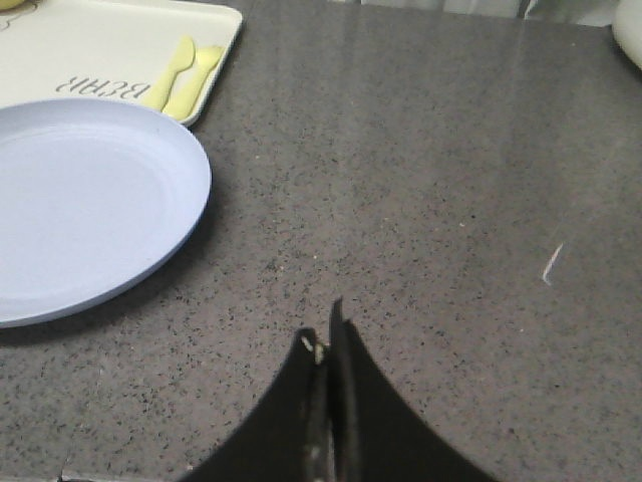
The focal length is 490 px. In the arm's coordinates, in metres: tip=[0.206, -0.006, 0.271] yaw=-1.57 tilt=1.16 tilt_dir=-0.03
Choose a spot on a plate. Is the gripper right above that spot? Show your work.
Plate: at (105, 180)
Spot straight below the gripper: below the image
Offset right in the image ≈ -0.165 m
Offset up in the image ≈ 0.248 m
Image right, in the arm's axes = (cos(yaw), sin(yaw)) = (cos(-1.57), sin(-1.57)) = (0.001, -1.000)
Image up, in the arm's axes = (-sin(yaw), cos(yaw)) = (1.000, 0.001)
Move = offset right × image right + offset up × image up = -0.165 × (0.001, -1.000) + 0.248 × (1.000, 0.001) = (0.248, 0.165) m
Target = tip + move = (0.206, -0.006) + (0.248, 0.165) = (0.454, 0.159) m
Length of the move = √(0.248² + 0.165²) = 0.298 m
Lined up (within 0.02 m)? 0.298 ≥ 0.02, so no
